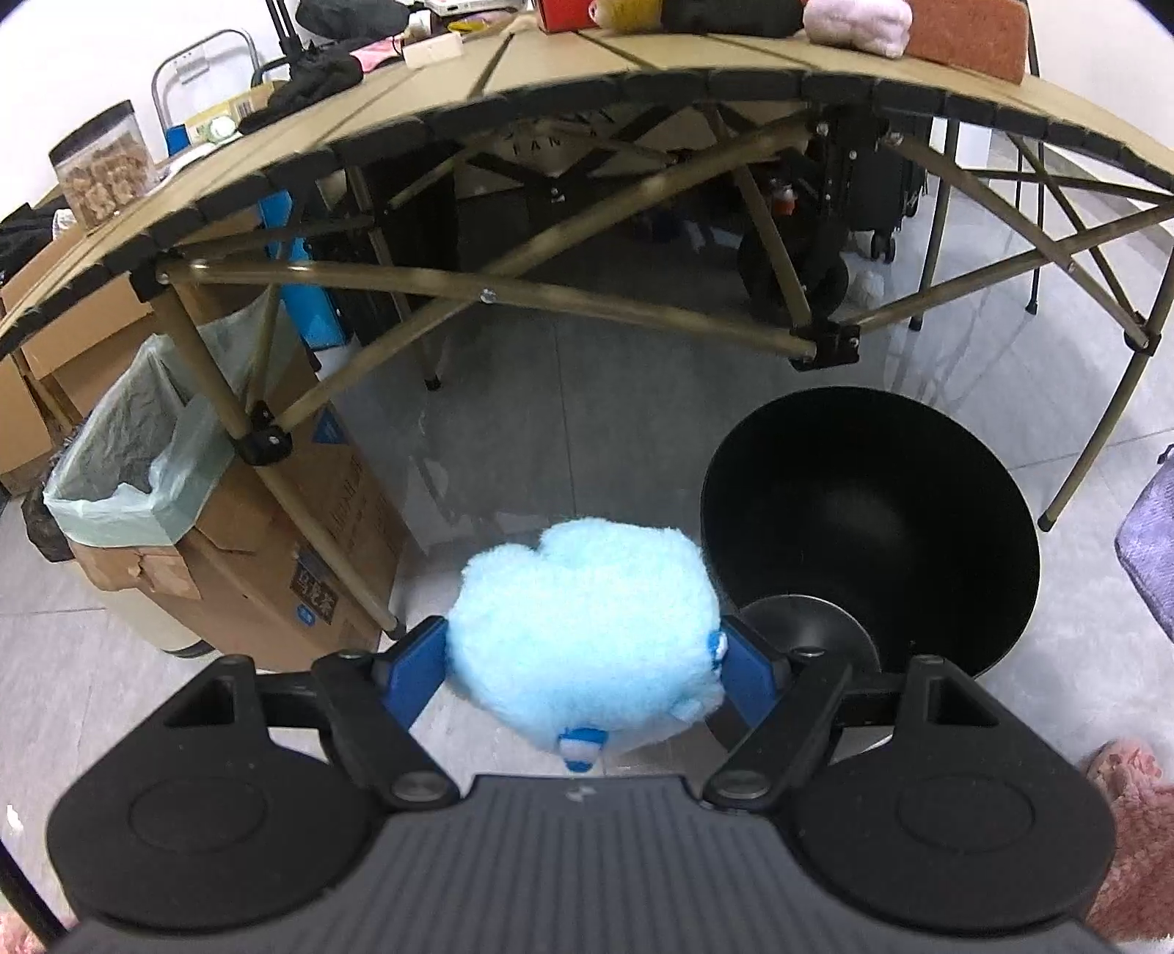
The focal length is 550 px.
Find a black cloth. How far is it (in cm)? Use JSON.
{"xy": [320, 74], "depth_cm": 30.7}
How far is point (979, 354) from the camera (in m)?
0.75
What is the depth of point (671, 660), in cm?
12.3
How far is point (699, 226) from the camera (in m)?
1.10
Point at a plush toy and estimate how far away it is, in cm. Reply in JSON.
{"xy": [593, 643], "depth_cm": 12.5}
